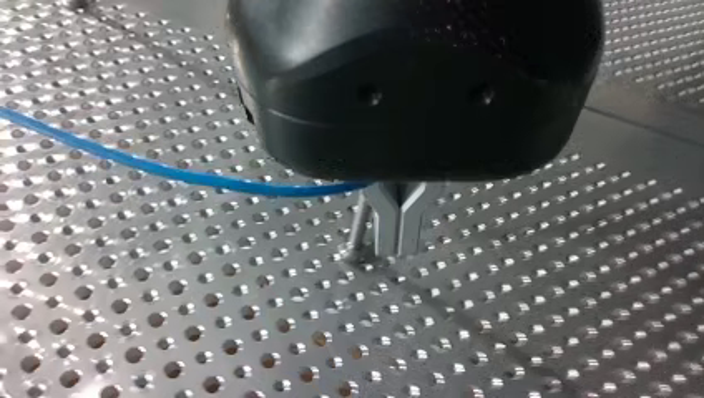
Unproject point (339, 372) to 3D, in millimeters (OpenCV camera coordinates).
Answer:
(-8, 80, 249)

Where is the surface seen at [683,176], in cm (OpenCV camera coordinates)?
(25.2, -2.6, 39.1)

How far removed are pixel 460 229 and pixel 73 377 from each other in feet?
0.74

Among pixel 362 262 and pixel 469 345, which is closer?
pixel 469 345

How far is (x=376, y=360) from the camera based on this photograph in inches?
10.08

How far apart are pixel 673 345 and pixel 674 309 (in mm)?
25

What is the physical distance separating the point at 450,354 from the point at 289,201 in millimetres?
131

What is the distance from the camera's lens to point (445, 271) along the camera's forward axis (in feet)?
0.98

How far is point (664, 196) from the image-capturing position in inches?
14.74

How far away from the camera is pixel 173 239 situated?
28.3 cm

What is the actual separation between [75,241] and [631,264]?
0.33 m

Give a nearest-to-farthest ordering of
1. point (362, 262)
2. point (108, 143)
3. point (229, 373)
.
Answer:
point (229, 373)
point (362, 262)
point (108, 143)

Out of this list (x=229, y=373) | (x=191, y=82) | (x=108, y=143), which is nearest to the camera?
(x=229, y=373)

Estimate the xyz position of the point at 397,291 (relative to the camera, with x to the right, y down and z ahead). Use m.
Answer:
(0.023, 0.046, 0.284)

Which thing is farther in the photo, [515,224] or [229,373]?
[515,224]

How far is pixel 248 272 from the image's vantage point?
10.89 inches

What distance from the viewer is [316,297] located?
0.27 metres

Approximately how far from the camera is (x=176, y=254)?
0.28 meters

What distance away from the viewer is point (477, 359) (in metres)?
0.27

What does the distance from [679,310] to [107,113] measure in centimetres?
38.3

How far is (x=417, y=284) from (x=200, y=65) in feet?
0.77

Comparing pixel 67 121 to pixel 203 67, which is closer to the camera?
pixel 67 121

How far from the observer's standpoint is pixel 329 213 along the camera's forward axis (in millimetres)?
314
